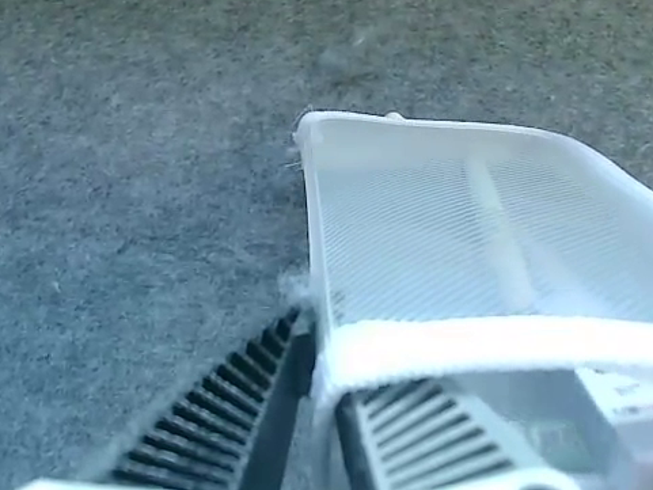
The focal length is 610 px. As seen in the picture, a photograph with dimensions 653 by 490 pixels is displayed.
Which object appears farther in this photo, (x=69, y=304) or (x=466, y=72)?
(x=466, y=72)

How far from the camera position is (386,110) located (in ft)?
1.065

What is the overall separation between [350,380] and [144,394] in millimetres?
194

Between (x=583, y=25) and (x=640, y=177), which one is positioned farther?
(x=583, y=25)

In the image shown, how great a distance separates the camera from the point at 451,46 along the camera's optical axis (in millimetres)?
339

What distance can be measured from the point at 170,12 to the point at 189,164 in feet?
0.357

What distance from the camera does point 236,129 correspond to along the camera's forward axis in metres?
0.326

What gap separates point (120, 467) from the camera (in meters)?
0.086

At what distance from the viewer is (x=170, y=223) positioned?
30.6 cm

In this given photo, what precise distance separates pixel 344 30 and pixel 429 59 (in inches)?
2.07

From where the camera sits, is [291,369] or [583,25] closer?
[291,369]

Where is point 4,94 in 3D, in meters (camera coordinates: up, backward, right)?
(0.085, -0.349, -0.182)

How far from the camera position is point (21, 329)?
0.290 metres

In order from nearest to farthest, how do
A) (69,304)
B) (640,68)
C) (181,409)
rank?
(181,409), (69,304), (640,68)

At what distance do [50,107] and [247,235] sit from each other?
14.1cm

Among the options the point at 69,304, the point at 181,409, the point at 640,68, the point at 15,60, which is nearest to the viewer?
the point at 181,409

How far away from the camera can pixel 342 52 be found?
1.125 feet

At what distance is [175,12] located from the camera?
14.35 inches

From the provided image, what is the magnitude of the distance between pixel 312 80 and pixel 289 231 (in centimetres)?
9.2

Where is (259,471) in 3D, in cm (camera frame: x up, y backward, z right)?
(-3.5, -9.6, -1.0)

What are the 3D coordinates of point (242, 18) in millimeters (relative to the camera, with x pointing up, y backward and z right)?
(134, -359, -50)

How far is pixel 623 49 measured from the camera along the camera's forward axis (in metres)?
0.330
